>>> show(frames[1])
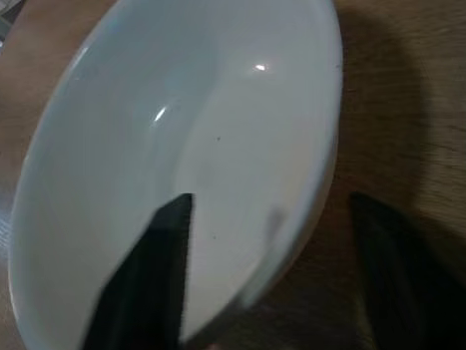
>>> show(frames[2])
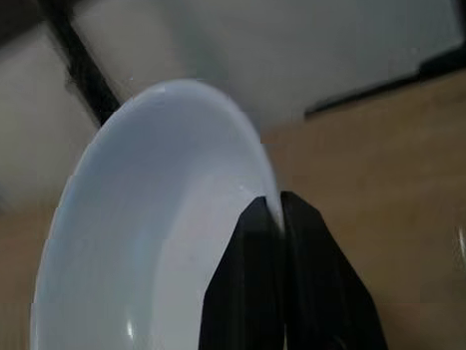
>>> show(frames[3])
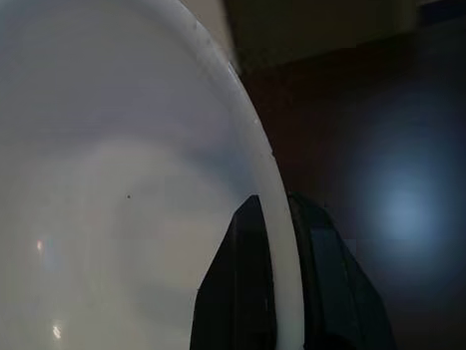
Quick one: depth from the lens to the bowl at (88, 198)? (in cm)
14.2 cm
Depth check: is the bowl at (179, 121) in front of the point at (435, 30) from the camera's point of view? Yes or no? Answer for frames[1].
no
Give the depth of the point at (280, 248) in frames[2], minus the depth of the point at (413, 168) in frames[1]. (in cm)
-4.2 cm
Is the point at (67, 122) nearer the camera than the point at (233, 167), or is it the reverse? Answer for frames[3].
the point at (233, 167)
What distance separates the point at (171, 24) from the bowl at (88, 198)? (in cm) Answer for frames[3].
8.8 cm
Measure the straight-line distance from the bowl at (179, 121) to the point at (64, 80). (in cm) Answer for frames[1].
6.4 cm
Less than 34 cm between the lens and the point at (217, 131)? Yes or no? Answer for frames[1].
yes
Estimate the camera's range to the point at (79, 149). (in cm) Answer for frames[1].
19.9 cm
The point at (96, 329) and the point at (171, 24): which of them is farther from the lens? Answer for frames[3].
the point at (96, 329)
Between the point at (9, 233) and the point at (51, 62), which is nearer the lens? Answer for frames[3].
the point at (51, 62)
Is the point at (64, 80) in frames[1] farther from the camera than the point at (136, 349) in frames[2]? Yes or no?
yes
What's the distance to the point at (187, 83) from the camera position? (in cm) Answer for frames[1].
19.5 cm
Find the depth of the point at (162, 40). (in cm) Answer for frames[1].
19.2 cm
